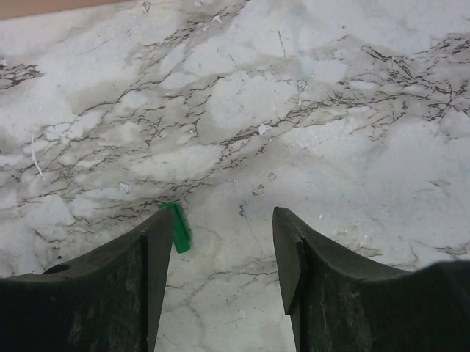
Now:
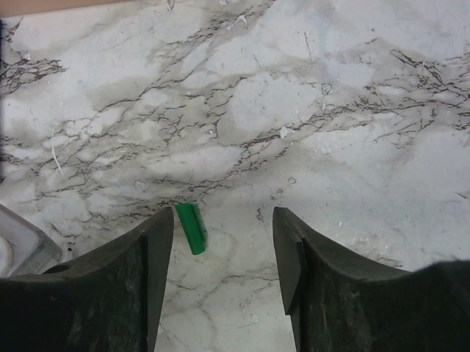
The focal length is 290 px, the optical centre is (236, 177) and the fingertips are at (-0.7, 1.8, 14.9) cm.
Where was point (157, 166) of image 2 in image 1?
[139, 168]
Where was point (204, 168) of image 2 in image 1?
[186, 167]
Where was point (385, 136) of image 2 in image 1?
[359, 129]
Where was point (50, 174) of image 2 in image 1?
[31, 180]
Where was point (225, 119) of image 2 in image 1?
[204, 119]
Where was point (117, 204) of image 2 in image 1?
[101, 206]
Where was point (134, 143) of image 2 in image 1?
[116, 145]
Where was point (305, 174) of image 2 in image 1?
[284, 169]
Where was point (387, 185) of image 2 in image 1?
[364, 177]
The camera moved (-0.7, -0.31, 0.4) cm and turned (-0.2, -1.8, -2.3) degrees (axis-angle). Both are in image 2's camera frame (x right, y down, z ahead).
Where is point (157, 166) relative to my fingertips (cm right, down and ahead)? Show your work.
Match in image 1: (139, 168)
Lens distortion: small
Without the rotation = (139, 168) rotated by (0.2, 1.8, 2.3) degrees = (149, 163)
Shift in x = 149 − 157 = -8 px, too small to triangulate
Estimated depth ≈ 23.3 cm
Right of the camera = (x − centre x) × depth / focal length = (157 − 236) × 23.3 / 290 = -6.3 cm
Down from the camera = (y − centre y) × depth / focal length = (166 − 177) × 23.3 / 290 = -0.9 cm
Offset = (right, down, depth) − fingertips = (-6.3, -0.9, 23.3) − (-0.7, 1.8, 14.9) = (-5.6, -2.7, 8.4) cm
Between the fingers? no
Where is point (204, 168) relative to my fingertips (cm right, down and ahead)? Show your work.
Match in image 1: (186, 167)
Lens distortion: small
Without the rotation = (186, 167) rotated by (0.2, 1.8, 2.3) degrees = (196, 164)
Shift in x = 196 − 204 = -8 px, too small to triangulate
Estimated depth ≈ 22.7 cm
Right of the camera = (x − centre x) × depth / focal length = (204 − 236) × 22.7 / 290 = -2.5 cm
Down from the camera = (y − centre y) × depth / focal length = (168 − 177) × 22.7 / 290 = -0.7 cm
Offset = (right, down, depth) − fingertips = (-2.5, -0.7, 22.7) − (-0.7, 1.8, 14.9) = (-1.8, -2.5, 7.8) cm
Between the fingers? no
